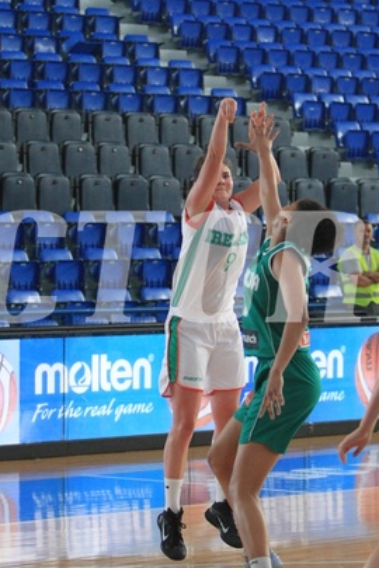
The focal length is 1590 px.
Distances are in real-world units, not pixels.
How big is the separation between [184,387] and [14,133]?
1020 centimetres

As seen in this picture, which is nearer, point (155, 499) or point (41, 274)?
point (155, 499)

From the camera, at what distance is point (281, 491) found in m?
12.0

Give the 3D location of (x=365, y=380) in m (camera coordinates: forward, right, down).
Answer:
(16.02, 1.78, 0.98)

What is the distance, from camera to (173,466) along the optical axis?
8.56 meters

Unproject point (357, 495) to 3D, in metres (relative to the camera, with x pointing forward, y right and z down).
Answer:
(11.65, 1.23, 1.56)

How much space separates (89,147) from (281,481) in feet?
21.6

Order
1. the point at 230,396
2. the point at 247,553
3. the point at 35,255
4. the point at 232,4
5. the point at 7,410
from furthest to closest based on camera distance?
the point at 232,4 > the point at 35,255 > the point at 7,410 > the point at 230,396 > the point at 247,553

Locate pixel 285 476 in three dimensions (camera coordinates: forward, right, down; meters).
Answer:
(12.97, 0.79, 1.57)

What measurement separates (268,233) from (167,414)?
7586 millimetres

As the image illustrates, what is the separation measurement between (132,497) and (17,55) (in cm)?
962

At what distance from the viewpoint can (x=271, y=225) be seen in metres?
7.45

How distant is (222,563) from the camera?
8.70 m

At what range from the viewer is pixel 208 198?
8090 millimetres

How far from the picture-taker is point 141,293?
1664 cm

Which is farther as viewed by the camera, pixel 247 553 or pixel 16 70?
pixel 16 70

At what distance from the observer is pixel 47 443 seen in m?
14.2

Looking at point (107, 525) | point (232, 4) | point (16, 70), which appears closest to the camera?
point (107, 525)

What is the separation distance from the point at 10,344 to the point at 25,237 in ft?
9.98

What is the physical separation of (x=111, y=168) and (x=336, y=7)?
7.82m

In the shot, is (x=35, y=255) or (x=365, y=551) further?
(x=35, y=255)

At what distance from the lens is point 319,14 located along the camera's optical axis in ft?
80.3

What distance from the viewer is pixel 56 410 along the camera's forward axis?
14.2 m
